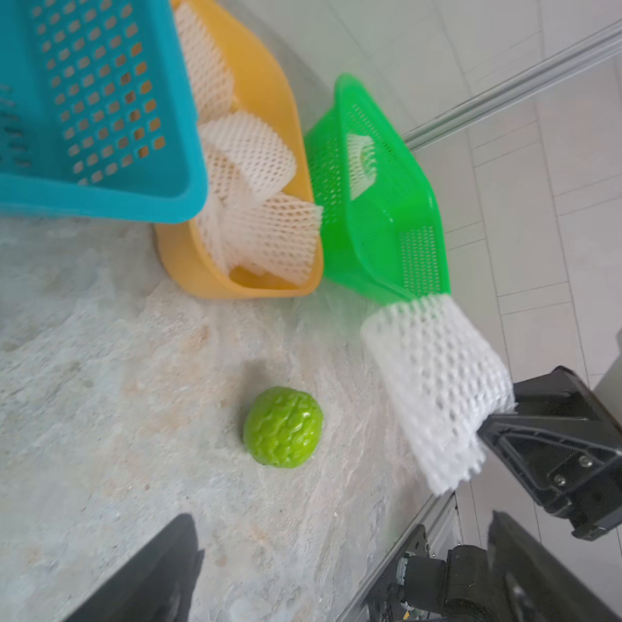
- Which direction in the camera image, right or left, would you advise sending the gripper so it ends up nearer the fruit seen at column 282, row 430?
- Left
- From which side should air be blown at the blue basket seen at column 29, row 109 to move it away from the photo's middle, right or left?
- Right
